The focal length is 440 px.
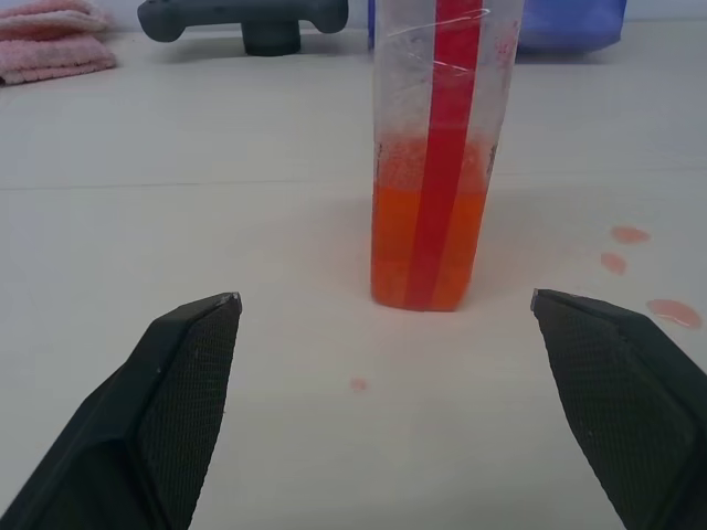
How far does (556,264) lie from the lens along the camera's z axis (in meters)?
0.205

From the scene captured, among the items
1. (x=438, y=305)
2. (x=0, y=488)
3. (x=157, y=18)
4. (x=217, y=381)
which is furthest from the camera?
(x=157, y=18)

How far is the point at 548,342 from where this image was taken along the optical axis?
98 millimetres

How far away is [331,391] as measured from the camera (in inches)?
6.01

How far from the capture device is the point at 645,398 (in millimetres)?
65

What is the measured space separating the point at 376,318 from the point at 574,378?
101mm

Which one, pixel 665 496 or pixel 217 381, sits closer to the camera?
pixel 665 496

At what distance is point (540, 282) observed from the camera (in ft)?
0.642

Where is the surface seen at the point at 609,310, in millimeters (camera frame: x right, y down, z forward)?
(46, 8, 80)

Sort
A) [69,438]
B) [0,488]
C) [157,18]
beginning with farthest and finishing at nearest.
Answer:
[157,18] > [0,488] > [69,438]

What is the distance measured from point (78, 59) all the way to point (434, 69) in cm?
44.6

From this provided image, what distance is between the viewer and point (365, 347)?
169 millimetres

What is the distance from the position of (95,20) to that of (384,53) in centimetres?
51.9

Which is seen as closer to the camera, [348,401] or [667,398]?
[667,398]

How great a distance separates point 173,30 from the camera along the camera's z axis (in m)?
0.428

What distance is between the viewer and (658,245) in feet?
0.707

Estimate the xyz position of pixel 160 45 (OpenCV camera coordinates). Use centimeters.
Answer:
(-22.7, -26.2, 50.2)

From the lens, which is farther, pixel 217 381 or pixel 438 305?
pixel 438 305

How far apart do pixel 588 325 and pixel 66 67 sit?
0.520 metres

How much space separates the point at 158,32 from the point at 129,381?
1.539 ft

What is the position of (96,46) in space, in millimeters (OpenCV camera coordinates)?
(-265, -229, 439)

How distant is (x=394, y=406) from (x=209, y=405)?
82mm

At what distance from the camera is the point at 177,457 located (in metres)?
0.066
